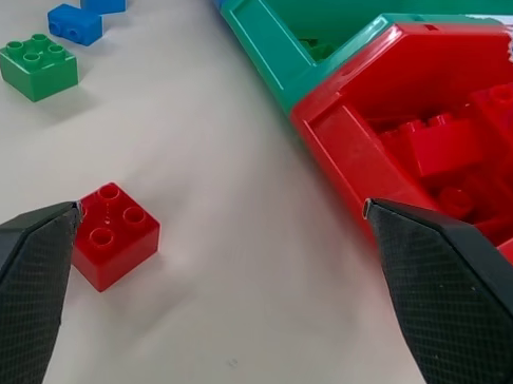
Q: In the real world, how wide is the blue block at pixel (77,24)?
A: 2 cm
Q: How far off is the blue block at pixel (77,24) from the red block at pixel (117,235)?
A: 18 cm
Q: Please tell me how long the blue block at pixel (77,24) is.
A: 4 cm
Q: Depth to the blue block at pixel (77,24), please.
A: 27 cm
